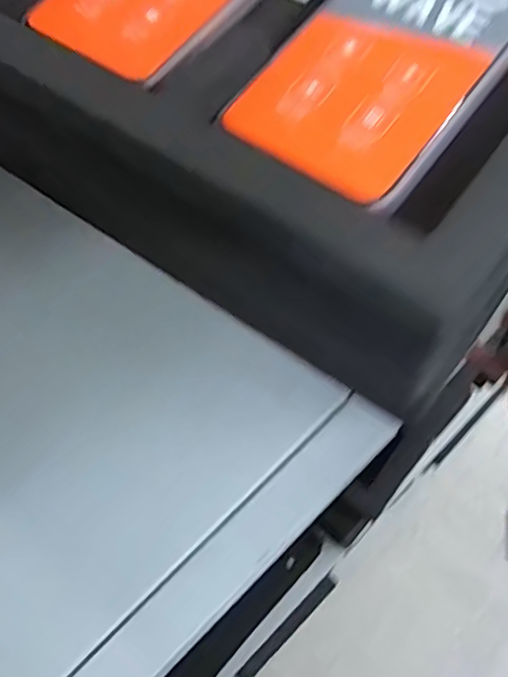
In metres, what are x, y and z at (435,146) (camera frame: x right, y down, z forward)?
(0.067, -0.070, 0.214)

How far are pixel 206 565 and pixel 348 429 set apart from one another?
110mm

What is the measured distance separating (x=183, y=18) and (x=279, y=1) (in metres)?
0.05

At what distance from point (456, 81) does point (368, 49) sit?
0.127 ft

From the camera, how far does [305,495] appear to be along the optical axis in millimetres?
343

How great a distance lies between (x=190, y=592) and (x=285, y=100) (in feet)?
0.84

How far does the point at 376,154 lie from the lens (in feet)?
0.70

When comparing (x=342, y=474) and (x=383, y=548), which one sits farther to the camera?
(x=383, y=548)

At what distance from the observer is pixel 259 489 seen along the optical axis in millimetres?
350

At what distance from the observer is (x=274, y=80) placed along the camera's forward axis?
0.23 m

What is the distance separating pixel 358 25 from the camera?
23.9 cm

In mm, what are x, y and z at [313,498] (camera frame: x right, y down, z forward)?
(34, 90, 342)

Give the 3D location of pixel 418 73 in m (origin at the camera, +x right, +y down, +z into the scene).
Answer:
(0.063, -0.101, 0.223)

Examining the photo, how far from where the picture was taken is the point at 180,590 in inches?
13.17

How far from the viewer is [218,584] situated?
33.3 centimetres

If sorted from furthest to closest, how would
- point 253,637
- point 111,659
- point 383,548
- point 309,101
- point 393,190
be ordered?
point 383,548, point 253,637, point 111,659, point 309,101, point 393,190

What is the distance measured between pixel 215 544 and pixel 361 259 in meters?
0.20

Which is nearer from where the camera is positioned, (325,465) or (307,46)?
(307,46)

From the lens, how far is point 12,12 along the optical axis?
261 millimetres

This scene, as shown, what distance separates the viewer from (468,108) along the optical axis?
221 millimetres

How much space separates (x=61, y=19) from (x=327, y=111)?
0.13 m

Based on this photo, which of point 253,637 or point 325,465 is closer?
point 325,465

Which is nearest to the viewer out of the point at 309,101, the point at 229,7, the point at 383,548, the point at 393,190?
the point at 393,190
